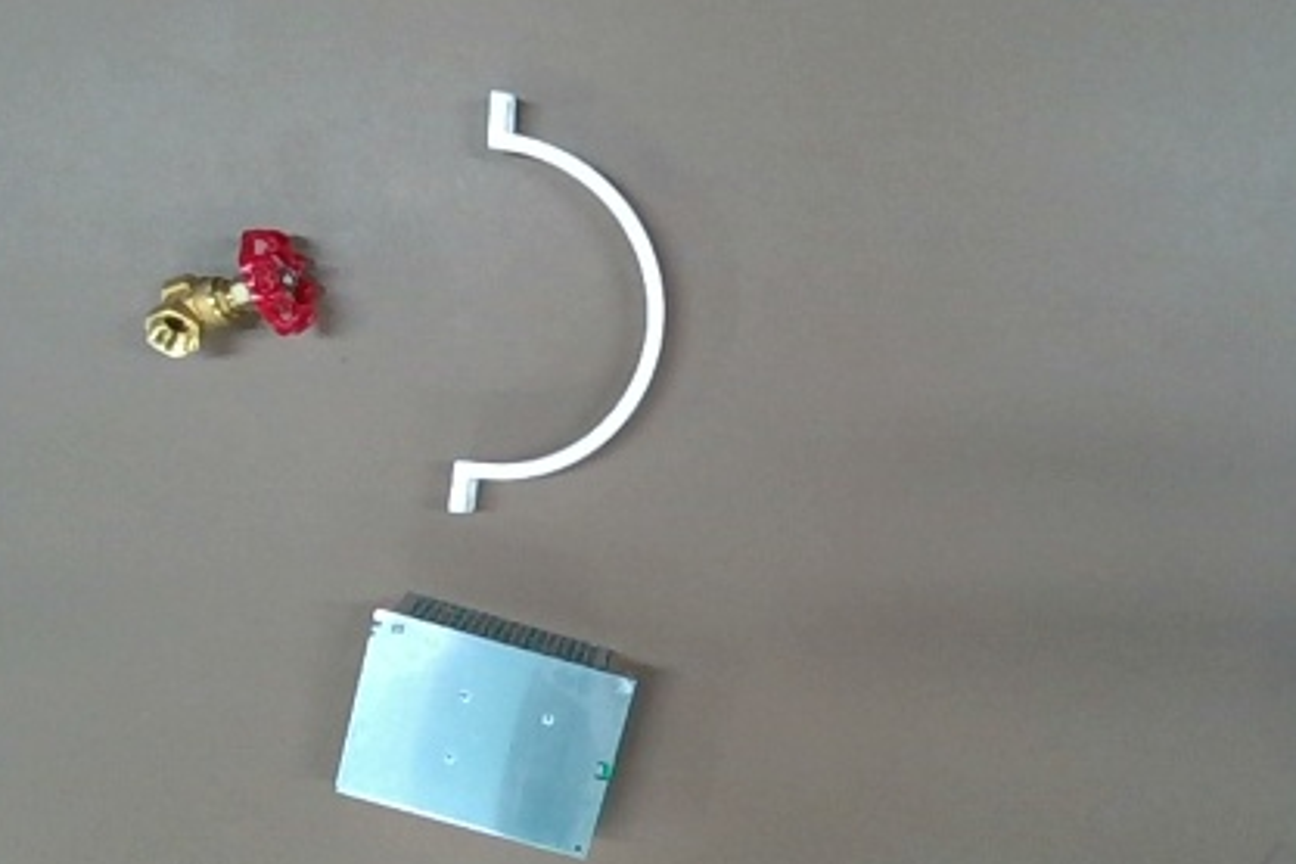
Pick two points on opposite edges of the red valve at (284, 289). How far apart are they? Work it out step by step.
True size ~ 4.8 cm
Opposite edges: (255, 230), (303, 328)
Apparent size = sqrt((303 - 255)**2 + (328 - 230)**2) = 109 px
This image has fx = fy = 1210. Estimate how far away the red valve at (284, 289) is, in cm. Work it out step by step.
Depth = focal length * true size / apparent size = 1210 * 4.8 / 109 = 53.3 cm
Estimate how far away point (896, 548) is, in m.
0.601
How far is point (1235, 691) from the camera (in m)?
0.608
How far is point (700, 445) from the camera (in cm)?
59.5
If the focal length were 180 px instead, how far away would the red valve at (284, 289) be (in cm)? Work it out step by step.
Depth = focal length * true size / apparent size = 180 * 4.8 / 109 = 7.9 cm
